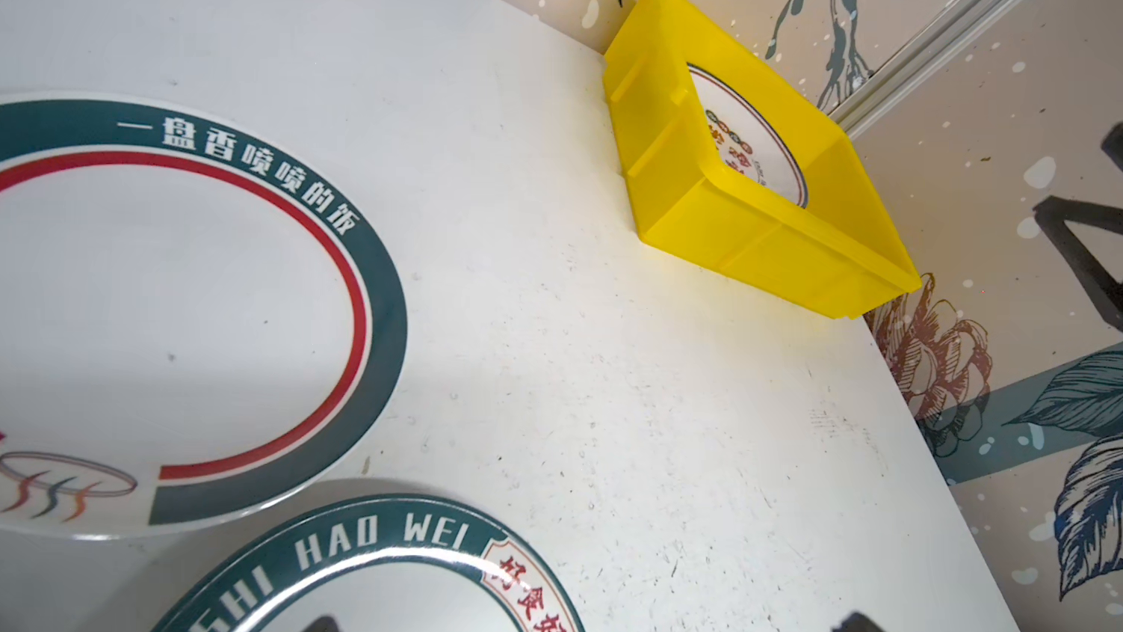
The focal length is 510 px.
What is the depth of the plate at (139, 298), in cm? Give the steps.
True size ≈ 17.6 cm
Edge pixels: (139, 102), (139, 533)
Size in pixels = 533 - 102 = 431 px
Depth = focal length * true size / size in pixels = 510 * 17.6 / 431 = 20.8 cm
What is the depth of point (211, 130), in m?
0.241
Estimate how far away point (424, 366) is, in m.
0.270
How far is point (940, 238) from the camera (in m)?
0.687
